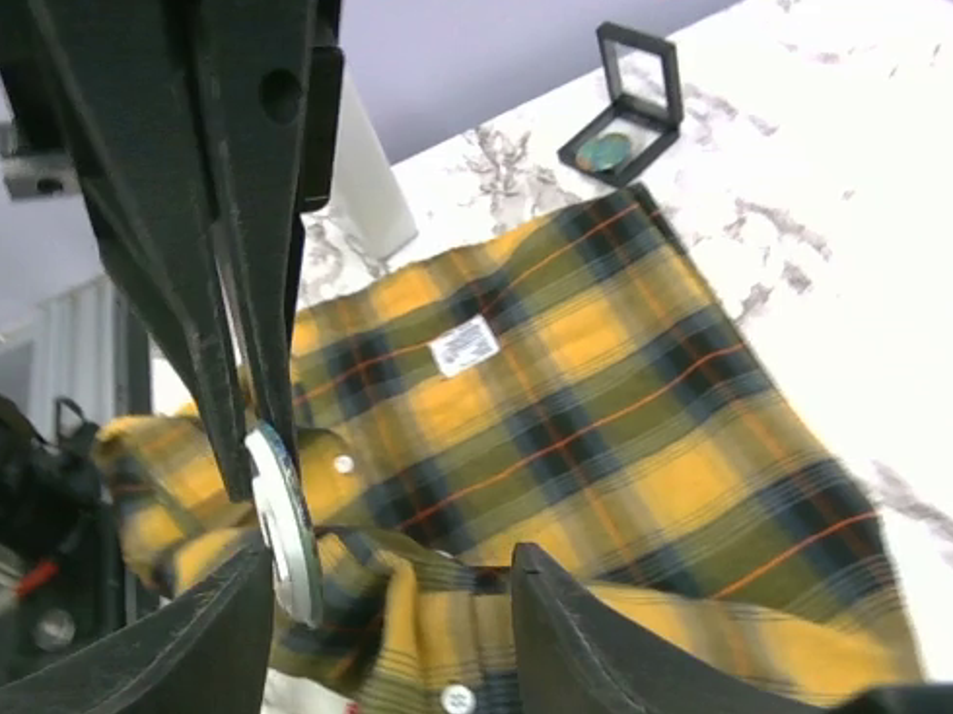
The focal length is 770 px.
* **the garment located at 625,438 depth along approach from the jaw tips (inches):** 9.2
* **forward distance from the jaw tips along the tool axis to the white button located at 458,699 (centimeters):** 4.6
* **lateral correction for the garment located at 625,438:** right
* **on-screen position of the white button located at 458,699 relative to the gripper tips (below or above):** below
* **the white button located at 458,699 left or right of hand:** right
